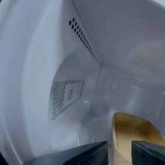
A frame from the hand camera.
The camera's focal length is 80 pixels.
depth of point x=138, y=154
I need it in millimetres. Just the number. 50
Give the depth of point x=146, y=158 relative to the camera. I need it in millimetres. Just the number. 38
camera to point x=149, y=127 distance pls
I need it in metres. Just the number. 0.140
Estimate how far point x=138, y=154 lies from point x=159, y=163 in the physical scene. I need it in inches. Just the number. 1.2
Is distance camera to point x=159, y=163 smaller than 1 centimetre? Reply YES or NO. NO
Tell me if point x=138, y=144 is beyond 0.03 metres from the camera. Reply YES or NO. YES
